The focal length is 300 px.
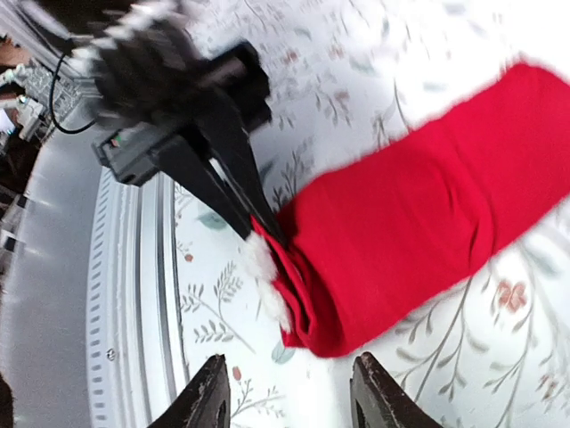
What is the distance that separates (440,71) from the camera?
0.565 feet

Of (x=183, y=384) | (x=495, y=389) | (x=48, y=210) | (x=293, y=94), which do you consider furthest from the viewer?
(x=48, y=210)

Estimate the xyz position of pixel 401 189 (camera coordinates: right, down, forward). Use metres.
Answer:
(0.057, -0.011, 0.143)

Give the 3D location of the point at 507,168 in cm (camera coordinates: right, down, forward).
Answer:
(11.1, -2.2, 12.4)

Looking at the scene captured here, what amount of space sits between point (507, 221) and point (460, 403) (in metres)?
0.085

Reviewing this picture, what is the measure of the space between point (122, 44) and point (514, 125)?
0.179 m

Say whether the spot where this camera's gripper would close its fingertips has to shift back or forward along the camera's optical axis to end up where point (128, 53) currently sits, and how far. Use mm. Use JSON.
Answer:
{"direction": "back", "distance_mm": 32}

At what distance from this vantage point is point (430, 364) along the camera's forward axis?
0.113 metres

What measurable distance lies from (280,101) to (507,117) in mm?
164

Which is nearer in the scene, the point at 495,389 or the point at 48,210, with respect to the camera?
the point at 495,389

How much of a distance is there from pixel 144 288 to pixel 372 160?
0.188 metres

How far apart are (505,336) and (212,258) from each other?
0.570 ft

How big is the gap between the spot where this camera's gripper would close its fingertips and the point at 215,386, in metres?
0.027

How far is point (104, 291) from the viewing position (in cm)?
23.6

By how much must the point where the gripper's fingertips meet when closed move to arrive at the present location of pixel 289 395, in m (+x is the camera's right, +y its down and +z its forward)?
(0.000, 0.041, 0.042)

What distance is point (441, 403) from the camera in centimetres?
10.3

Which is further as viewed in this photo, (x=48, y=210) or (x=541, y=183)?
(x=48, y=210)

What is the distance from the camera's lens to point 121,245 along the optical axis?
0.245 meters

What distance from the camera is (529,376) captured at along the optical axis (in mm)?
89

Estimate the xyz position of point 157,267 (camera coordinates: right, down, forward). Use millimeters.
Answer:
(-99, 43, 216)

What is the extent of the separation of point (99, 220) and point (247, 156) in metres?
0.239

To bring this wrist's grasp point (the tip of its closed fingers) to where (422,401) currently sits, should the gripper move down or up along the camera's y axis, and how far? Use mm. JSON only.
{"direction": "down", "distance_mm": 32}

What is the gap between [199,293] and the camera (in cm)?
18.7

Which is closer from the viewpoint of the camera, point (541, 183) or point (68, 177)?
point (541, 183)

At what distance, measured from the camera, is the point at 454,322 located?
0.381 ft

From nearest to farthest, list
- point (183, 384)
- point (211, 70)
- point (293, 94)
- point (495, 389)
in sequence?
point (495, 389)
point (211, 70)
point (183, 384)
point (293, 94)

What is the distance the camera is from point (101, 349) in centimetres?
20.9
